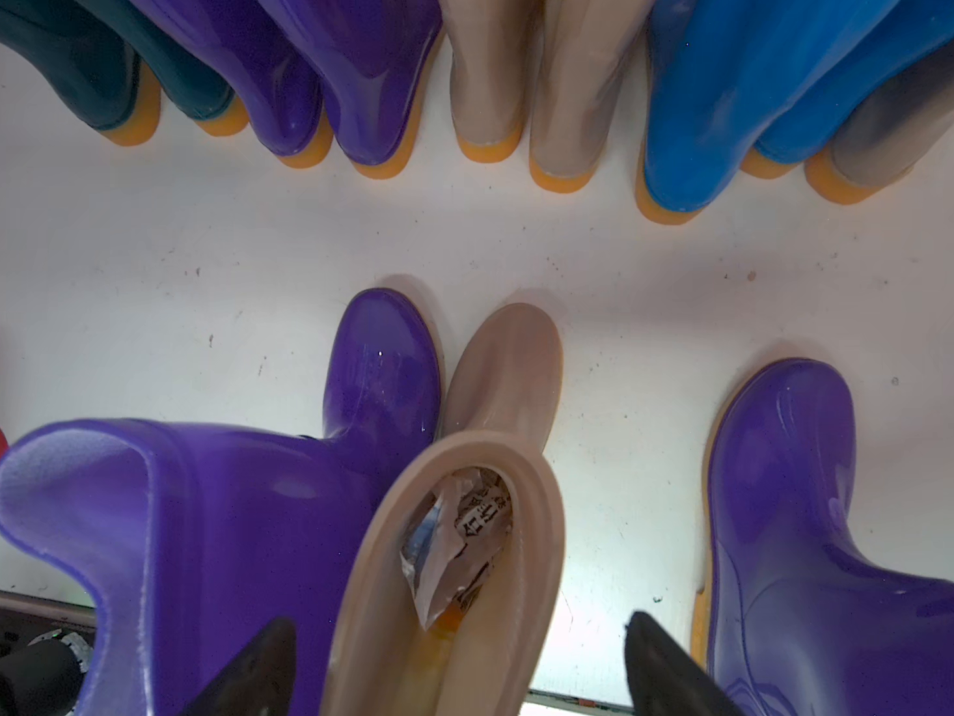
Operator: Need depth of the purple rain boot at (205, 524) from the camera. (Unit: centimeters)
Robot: 11.7
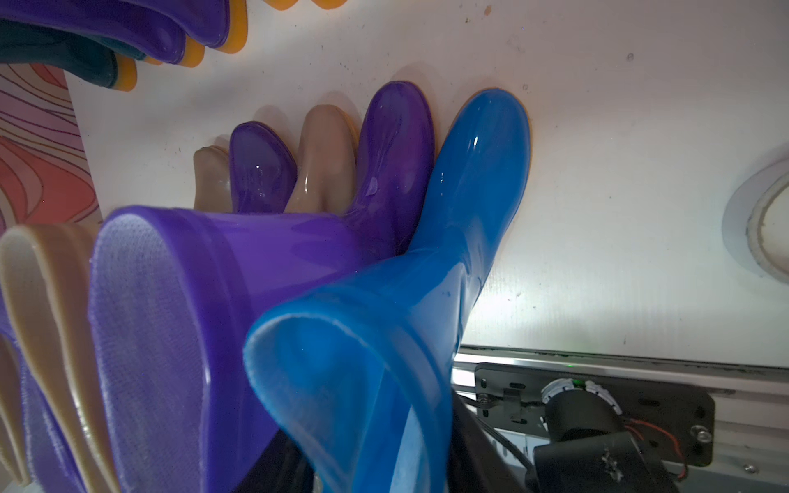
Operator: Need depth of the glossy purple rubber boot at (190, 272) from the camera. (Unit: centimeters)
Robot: 8.2
